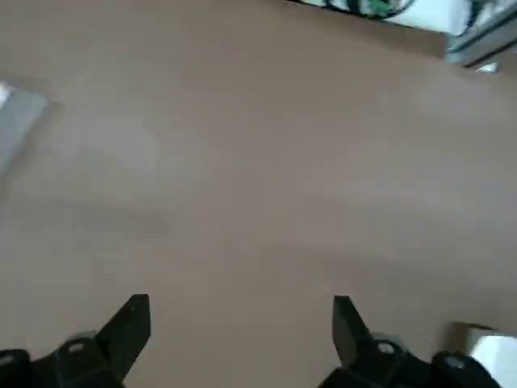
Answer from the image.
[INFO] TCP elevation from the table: 0.309 m
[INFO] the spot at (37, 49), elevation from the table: 0.000 m
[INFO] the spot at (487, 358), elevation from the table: 0.016 m
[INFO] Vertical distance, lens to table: 0.461 m
